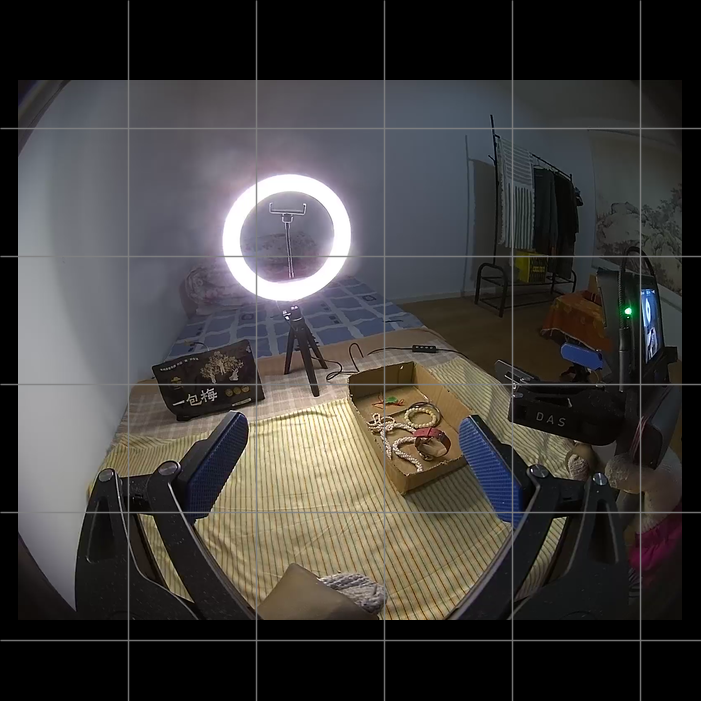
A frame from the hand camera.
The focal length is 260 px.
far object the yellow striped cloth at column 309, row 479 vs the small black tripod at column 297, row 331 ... The small black tripod.
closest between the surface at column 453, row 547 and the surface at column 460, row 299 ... The surface at column 453, row 547.
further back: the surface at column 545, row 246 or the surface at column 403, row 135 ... The surface at column 545, row 246.
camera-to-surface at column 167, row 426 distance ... 0.5 m.
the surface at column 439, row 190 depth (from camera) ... 1.7 m.
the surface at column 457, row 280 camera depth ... 2.2 m.
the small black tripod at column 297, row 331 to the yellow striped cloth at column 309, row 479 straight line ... 0.3 m.
